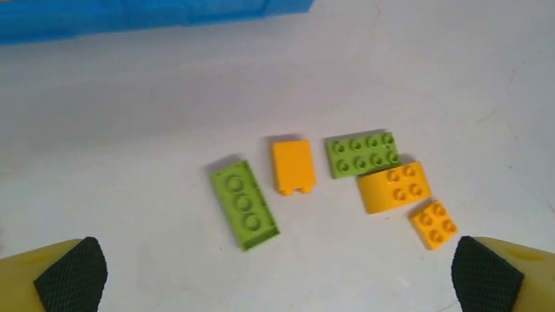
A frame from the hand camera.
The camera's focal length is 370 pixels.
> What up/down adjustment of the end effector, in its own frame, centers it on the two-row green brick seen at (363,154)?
Down 9.6 cm.
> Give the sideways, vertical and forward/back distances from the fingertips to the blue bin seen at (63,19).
Left 14.9 cm / up 2.2 cm / forward 19.4 cm.
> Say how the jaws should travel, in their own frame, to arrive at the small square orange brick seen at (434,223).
Right 13.7 cm / down 14.7 cm / forward 17.9 cm.
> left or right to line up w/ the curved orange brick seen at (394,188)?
Right.
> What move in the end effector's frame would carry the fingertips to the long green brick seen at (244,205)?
Left 2.3 cm / down 11.4 cm / forward 16.2 cm.
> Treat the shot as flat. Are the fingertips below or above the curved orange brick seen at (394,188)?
Below.
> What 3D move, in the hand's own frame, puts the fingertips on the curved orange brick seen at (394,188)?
Right 10.0 cm / down 11.5 cm / forward 18.6 cm.
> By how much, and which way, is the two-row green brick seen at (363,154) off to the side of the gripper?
Right 7.6 cm.
